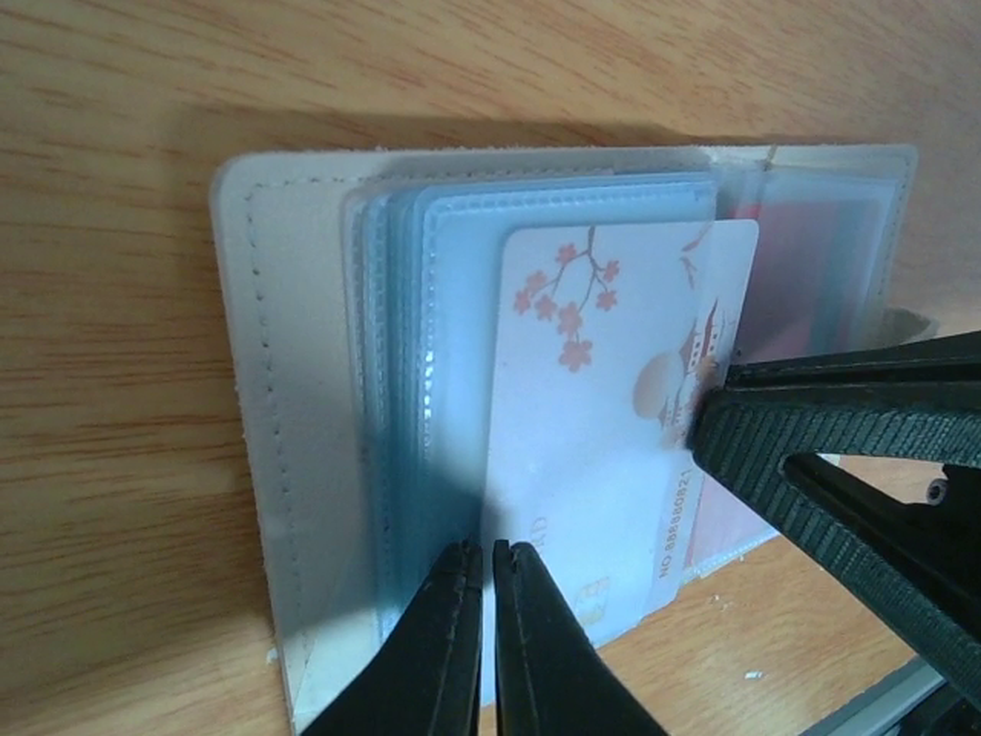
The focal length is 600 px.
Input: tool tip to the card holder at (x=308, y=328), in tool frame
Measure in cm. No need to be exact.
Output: Left: 2 cm, up: 4 cm and back: 0 cm.
